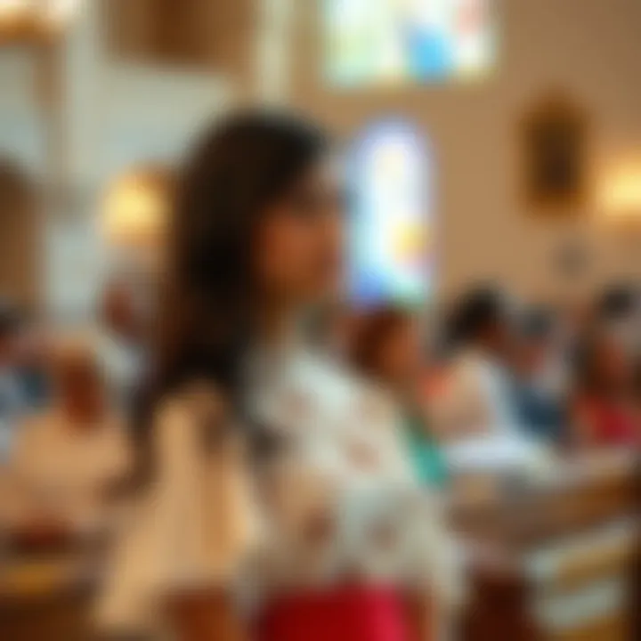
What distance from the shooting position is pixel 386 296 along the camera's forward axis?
484 centimetres

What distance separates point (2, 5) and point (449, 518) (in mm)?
2197

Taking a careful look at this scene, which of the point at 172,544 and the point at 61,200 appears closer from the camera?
the point at 172,544

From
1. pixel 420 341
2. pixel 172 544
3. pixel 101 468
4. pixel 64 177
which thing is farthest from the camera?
pixel 64 177

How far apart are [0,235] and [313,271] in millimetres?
11828

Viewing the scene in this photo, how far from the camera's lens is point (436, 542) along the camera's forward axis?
7.87 ft

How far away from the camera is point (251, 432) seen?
2101 mm

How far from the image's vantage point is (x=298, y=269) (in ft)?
6.98

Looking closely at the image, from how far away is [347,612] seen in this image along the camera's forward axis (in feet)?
7.21

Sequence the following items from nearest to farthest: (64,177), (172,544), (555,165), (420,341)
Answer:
1. (172,544)
2. (420,341)
3. (64,177)
4. (555,165)

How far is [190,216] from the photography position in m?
2.15

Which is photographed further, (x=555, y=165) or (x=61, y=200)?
(x=555, y=165)

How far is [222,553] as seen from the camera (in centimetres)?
209

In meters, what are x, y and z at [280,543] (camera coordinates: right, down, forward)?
(-0.03, 0.19, 2.13)

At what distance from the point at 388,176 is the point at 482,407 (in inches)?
449

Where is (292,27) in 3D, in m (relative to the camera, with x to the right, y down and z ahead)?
(-0.20, -2.14, 17.80)

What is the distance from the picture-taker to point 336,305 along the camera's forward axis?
243 centimetres

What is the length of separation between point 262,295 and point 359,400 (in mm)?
267

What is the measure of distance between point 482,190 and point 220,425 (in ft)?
50.0

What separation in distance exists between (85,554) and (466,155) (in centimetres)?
1333

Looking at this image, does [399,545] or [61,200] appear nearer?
[399,545]

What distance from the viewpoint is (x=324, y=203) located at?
2.16 meters

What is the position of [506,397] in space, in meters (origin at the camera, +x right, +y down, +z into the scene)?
(0.58, 0.24, 7.69)
